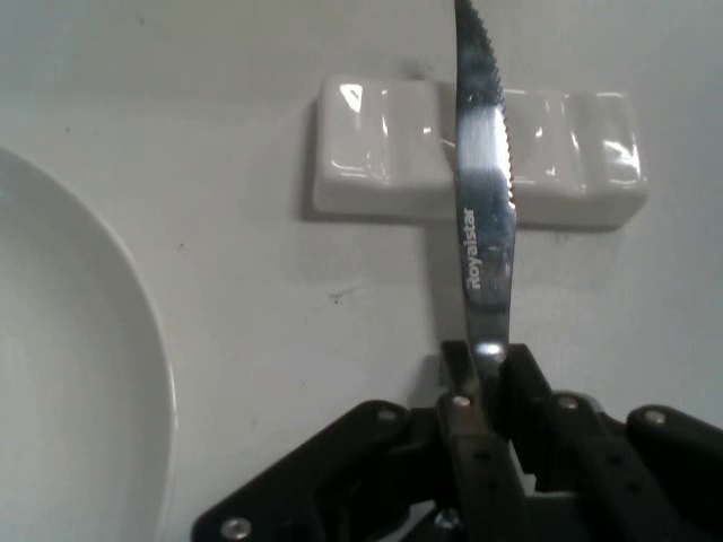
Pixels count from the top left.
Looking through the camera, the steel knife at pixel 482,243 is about 7 inches away.
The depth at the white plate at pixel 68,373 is 8 inches.
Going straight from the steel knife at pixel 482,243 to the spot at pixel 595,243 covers 3 inches.
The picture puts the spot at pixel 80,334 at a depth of 8 inches.
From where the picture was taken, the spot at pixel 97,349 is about 7 inches away.
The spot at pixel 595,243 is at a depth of 9 inches.
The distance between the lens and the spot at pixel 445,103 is 8 inches.
